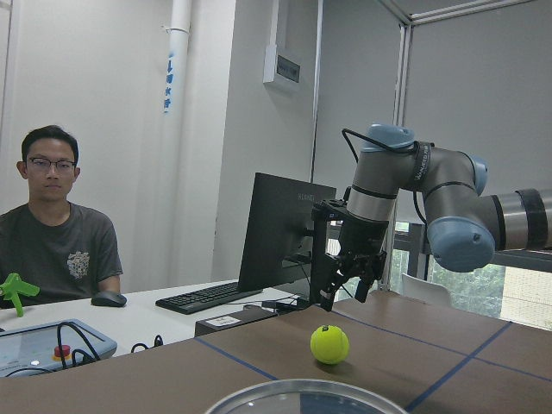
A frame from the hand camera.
Query: Find the true width of the tennis ball. Give it in millimetres. Number only.
Result: 66
